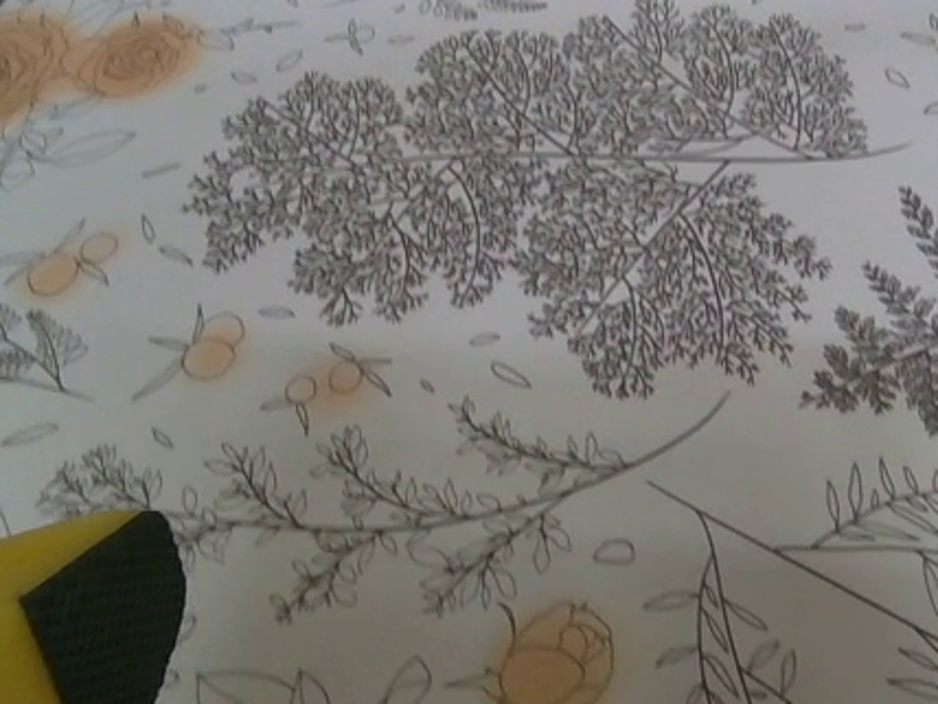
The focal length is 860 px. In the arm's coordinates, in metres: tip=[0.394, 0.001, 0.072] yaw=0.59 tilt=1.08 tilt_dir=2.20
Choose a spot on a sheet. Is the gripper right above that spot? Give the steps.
Sheet: pixel (584, 176)
Going straight down, the gripper lands at: (622, 642)
Gap right in the image ≈ -0.005 m
Gap up in the image ≈ 0.096 m
Image right, in the arm's axes = (cos(yaw), sin(yaw)) = (cos(0.59), sin(0.59)) = (0.831, 0.556)
Image up, in the arm's axes = (-sin(yaw), cos(yaw)) = (-0.556, 0.831)
Move = gap right × image right + gap up × image up = -0.005 × (0.831, 0.556) + 0.096 × (-0.556, 0.831) = (-0.058, 0.077) m
Goal = tip + move = (0.394, 0.001) + (-0.058, 0.077) = (0.336, 0.078) m
Length of the move = √((-0.058)² + 0.077²) = 0.096 m
Lined up (within 0.02 m)? 0.096 ≥ 0.02, so no
